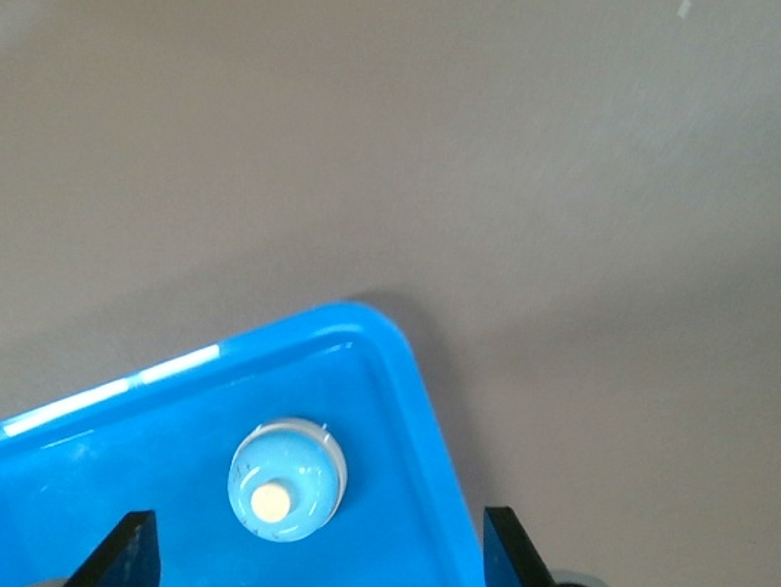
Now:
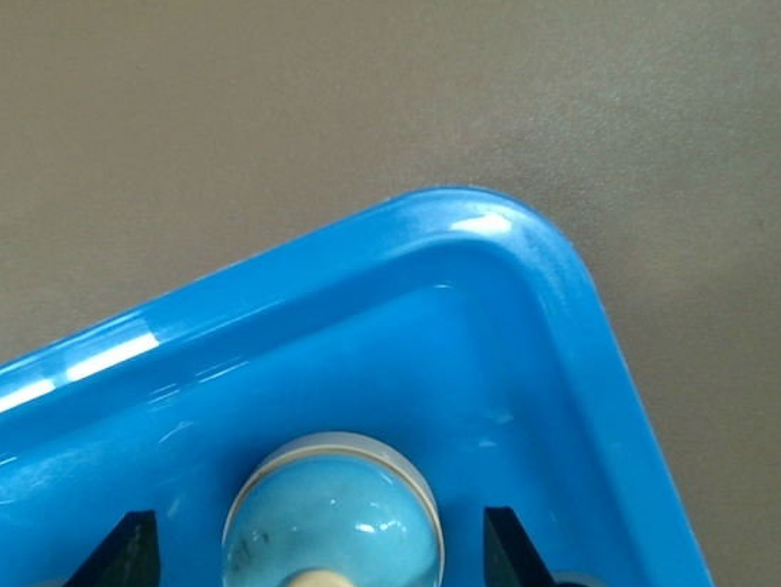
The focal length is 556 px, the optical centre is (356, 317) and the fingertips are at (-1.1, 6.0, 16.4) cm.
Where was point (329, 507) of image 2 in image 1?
[283, 456]
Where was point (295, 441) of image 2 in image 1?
[273, 421]
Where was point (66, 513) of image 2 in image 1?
[151, 450]
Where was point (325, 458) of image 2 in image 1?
[284, 432]
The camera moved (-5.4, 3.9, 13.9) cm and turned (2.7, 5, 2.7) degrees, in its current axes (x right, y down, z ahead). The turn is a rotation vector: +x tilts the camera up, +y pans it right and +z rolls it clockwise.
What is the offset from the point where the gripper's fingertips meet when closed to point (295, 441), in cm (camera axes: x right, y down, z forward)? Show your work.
Same point in image 1: (273, 421)
Lens distortion: small
With the camera's turn undone = (273, 421) rotated by (-2.7, -5, -2.7) degrees = (227, 455)
Shift in x = 227 - 295 = -68 px
Pixels from centre = 227 - 356 = -129 px
Depth = (focal length · move right - pixels from centre · move ahead) / shift = (556 · (-5.4) - (-129) · 13.9) / (-68) = (-3002.4 - (-1793.1)) / (-68) = -1209.3 / (-68) = 17.8 cm
Right of the camera = (x - centre x) · depth / focal length = (295 - 356) · 17.8 / 556 = -2.0 cm
Down from the camera = (y - centre y) · depth / focal length = (441 - 317) · 17.8 / 556 = 4.0 cm
From the fingertips = (right, down, depth) - fingertips = (-2.0, 4.0, 17.8) - (-1.1, 6.0, 16.4) = (-0.9, -2.0, 1.4) cm
Would closing now pinch that exact spot? no
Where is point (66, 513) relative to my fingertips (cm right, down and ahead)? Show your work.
Same point in image 1: (151, 450)
Lens distortion: small
With the camera's turn undone = (151, 450) rotated by (-2.7, -5, -2.7) degrees = (98, 495)
Shift in x = 98 - 66 = 32 px
Pixels from centre = 98 - 356 = -258 px
Depth = (focal length · move right - pixels from centre · move ahead) / shift = (556 · (-5.4) - (-258) · 13.9) / 32 = (-3002.4 - (-3586.2)) / 32 = 583.8 / 32 = 18.2 cm
Right of the camera ≈ -9.6 cm
Down from the camera ≈ 6.5 cm
From the fingertips = (right, down, depth) - fingertips = (-9.6, 6.5, 18.2) - (-1.1, 6.0, 16.4) = (-8.5, 0.5, 1.8) cm
Would closing now pinch that exact spot? no
